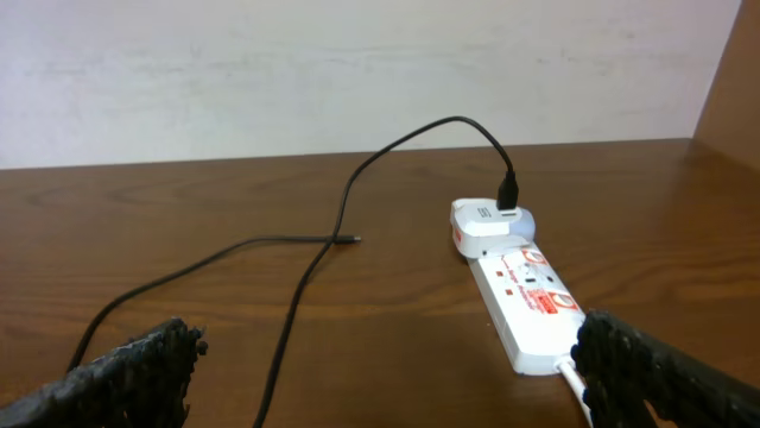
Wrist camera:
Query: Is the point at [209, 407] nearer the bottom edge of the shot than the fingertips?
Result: Yes.
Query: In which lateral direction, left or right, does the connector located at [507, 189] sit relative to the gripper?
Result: Should be right.
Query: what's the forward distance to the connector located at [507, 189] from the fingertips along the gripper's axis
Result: Something like 25.0 centimeters.
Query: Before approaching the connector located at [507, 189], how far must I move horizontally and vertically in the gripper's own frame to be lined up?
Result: You'd move 11.5 centimeters right and 5.3 centimeters down.
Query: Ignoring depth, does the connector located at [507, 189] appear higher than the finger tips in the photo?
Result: Yes.
